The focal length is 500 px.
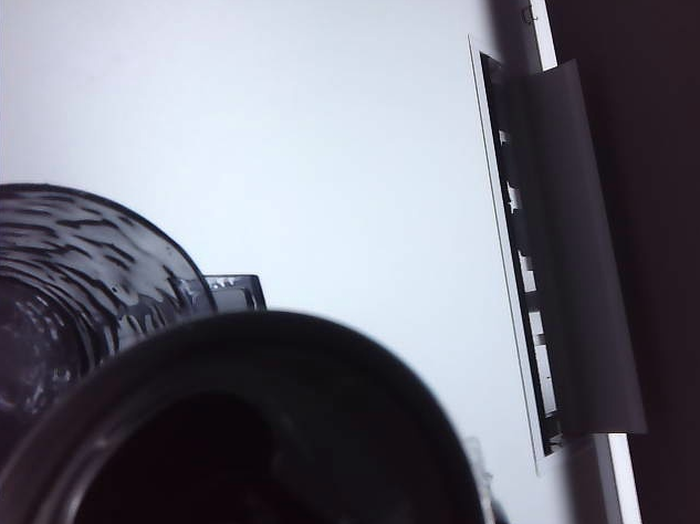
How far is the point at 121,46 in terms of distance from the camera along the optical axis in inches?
9.00

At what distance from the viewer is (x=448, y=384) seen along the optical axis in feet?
1.152

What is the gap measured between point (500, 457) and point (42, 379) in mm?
316

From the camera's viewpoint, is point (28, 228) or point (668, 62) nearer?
point (28, 228)

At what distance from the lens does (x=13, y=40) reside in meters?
0.198

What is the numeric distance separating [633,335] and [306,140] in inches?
14.43

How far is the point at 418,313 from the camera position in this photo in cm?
34.3

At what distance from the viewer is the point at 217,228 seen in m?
0.246

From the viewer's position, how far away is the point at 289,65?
301mm

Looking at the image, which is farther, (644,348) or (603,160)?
(603,160)

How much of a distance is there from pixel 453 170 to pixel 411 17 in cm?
12.9

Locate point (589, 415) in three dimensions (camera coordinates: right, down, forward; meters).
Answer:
(0.229, 0.146, 0.479)

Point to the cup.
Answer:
(62, 285)

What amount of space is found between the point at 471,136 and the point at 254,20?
0.223 metres

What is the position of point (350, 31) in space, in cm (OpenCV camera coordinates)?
(0.0, -15.9, 34.8)

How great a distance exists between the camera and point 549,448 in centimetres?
43.1

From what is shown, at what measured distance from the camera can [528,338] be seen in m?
0.441

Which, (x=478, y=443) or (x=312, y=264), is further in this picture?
(x=478, y=443)
